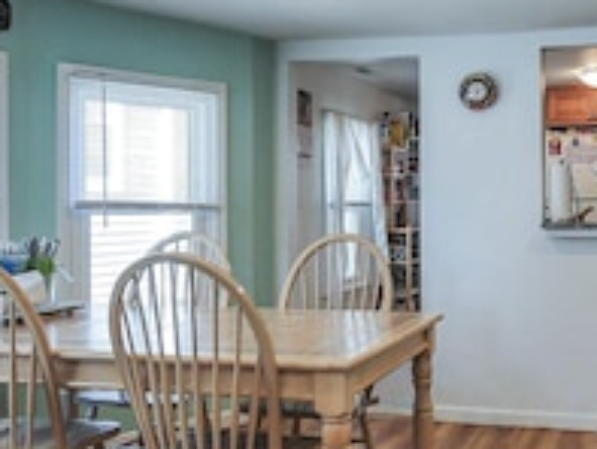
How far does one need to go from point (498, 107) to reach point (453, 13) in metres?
0.63

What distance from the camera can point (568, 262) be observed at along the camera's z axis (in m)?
4.09

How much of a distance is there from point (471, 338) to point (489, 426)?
472mm

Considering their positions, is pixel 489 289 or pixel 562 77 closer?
pixel 489 289

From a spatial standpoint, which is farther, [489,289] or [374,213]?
[374,213]

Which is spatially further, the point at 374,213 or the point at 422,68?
the point at 374,213

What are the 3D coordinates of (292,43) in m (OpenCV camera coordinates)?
(0.00, -1.01, 4.67)

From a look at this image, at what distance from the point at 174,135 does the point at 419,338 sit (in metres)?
2.00

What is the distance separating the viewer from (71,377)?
8.57 feet

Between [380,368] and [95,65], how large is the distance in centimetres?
221

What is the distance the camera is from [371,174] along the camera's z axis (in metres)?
6.01

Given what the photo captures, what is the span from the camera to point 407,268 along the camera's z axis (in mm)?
5931

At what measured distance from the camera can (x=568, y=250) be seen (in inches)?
161

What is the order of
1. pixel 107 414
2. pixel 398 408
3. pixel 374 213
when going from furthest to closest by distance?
pixel 374 213
pixel 398 408
pixel 107 414

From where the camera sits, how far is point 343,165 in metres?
5.59

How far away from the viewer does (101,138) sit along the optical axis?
4.04m

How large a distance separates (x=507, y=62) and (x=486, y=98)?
222mm

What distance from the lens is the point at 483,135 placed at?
4.26 metres

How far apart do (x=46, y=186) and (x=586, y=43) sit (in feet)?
8.79

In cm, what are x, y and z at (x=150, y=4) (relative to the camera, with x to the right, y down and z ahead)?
(-64, -101, 394)

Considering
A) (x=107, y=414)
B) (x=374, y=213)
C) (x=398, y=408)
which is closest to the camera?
(x=107, y=414)

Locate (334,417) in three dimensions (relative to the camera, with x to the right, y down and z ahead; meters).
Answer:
(0.11, 0.52, 2.22)

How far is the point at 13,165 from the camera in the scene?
369cm
